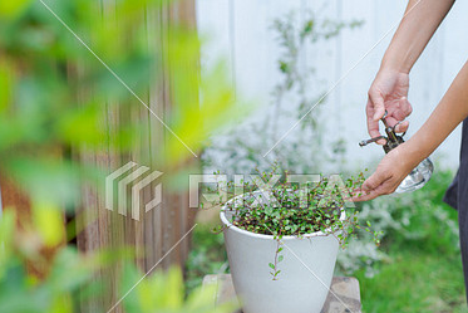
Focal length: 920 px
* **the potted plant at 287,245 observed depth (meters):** 1.75
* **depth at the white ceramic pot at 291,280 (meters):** 1.79
